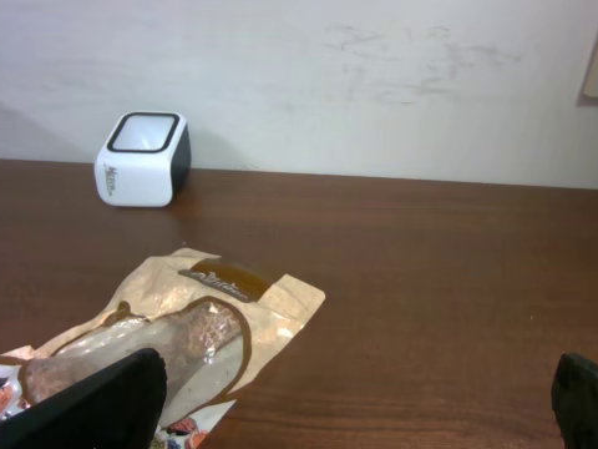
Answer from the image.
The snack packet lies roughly 0.249 m from the fingertips.
